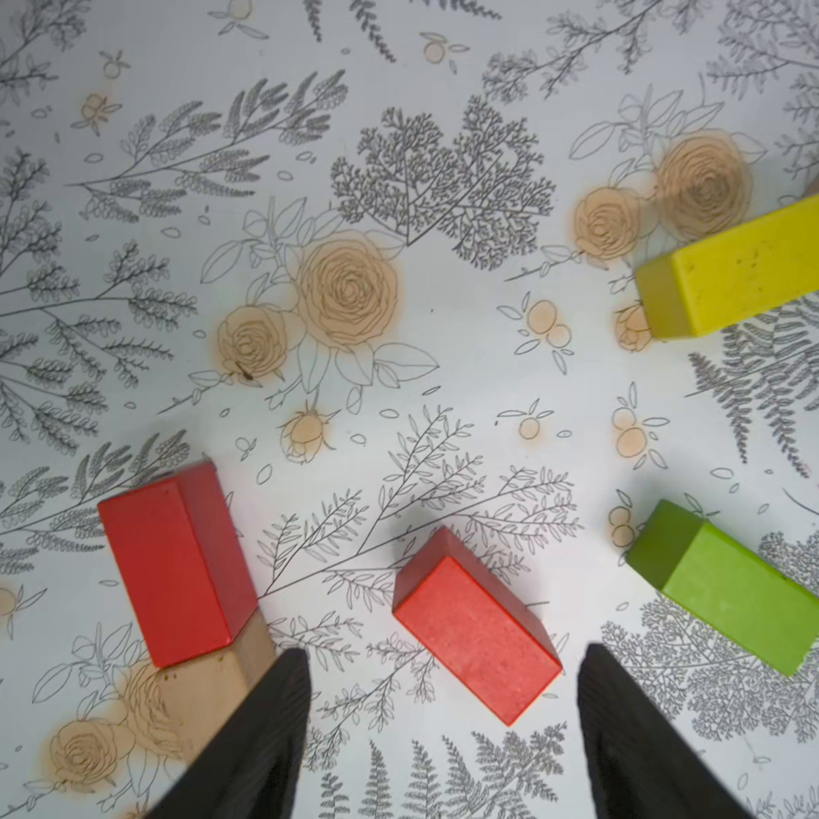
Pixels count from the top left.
(1) Check whether the green block at (724, 584) lies right of the TCP.
A: No
B: Yes
Solution: B
(2) hmm, the yellow block at (765, 263)... left of my hand or right?
A: left
B: right
Solution: B
(3) Sideways adjustment for the red block at (168, 527)?
A: right: 91 millimetres
B: left: 91 millimetres
Solution: B
(4) How far forward along the tool axis does the green block at (724, 584) sit relative to the gripper's fingertips?
A: 20 millimetres
B: 34 millimetres
C: 59 millimetres
Solution: C
